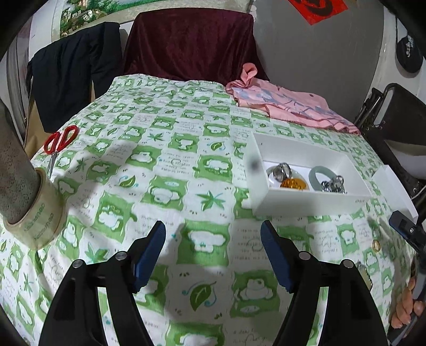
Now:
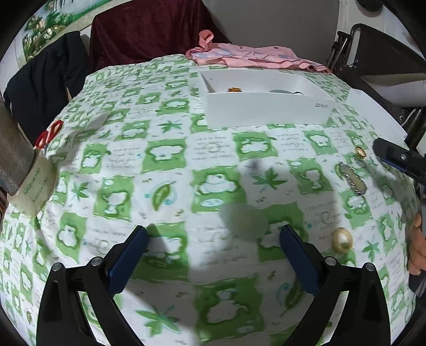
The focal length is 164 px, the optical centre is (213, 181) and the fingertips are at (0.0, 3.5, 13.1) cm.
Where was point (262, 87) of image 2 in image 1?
[307, 162]
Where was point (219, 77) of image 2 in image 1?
[268, 144]
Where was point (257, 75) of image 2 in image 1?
[304, 150]
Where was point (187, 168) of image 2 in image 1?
[229, 268]
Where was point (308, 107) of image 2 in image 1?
[348, 204]
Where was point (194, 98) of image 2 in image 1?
[237, 161]
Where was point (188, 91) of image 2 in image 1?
[231, 148]
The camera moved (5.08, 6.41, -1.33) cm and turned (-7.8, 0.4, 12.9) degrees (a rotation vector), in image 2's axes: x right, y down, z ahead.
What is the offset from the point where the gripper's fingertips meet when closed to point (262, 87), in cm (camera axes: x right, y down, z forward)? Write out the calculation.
Match in image 1: (307, 162)
Lens distortion: too large to triangulate
Estimated depth ~ 23.3 cm
Right of the camera ~ 8.1 cm
Down from the camera ~ -15.6 cm
From the fingertips = (right, down, depth) - fingertips = (8.1, -15.6, 23.3) - (0.0, 3.5, 13.1) = (8.1, -19.1, 10.2) cm
Is that point where the fingertips would close? no
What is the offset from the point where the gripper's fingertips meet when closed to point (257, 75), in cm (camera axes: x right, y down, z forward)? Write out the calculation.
Match in image 1: (304, 150)
Lens distortion: too large to triangulate
Estimated depth ~ 21.7 cm
Right of the camera ~ 7.1 cm
Down from the camera ~ -16.9 cm
From the fingertips = (right, down, depth) - fingertips = (7.1, -16.9, 21.7) - (0.0, 3.5, 13.1) = (7.1, -20.4, 8.6) cm
Is that point where the fingertips would close? no
